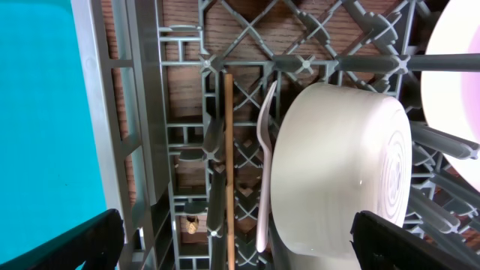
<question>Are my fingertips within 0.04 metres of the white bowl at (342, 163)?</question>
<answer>no</answer>
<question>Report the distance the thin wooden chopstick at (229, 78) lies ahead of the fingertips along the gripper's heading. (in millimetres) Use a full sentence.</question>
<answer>The forward distance from the fingertips along the approach axis to the thin wooden chopstick at (229, 78) is 125 millimetres.</answer>
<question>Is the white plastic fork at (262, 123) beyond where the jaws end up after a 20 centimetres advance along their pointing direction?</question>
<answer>no</answer>
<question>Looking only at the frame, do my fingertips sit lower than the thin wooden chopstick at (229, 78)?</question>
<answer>Yes.</answer>
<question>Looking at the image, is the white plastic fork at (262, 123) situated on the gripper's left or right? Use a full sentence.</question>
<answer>In this image, the white plastic fork at (262, 123) sits on the gripper's right.</answer>
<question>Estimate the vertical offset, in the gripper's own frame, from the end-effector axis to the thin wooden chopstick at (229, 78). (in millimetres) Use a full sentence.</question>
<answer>The gripper's vertical error to the thin wooden chopstick at (229, 78), expressed in its own frame, is 30 millimetres up.</answer>
